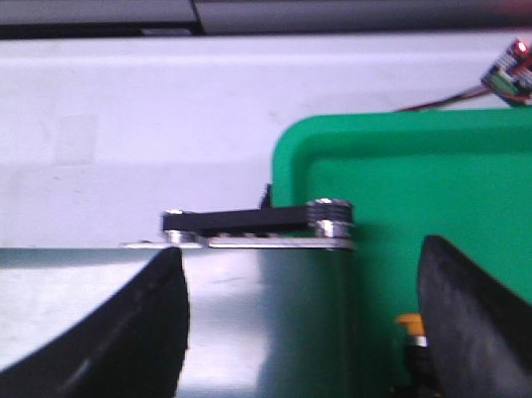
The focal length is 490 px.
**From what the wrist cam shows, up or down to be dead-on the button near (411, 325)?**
Down

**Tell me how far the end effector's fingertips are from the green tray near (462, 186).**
Roughly 10.4 inches

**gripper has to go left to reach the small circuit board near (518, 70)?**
No

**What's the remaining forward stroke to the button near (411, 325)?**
Roughly 5.6 inches

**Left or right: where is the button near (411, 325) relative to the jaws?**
Right

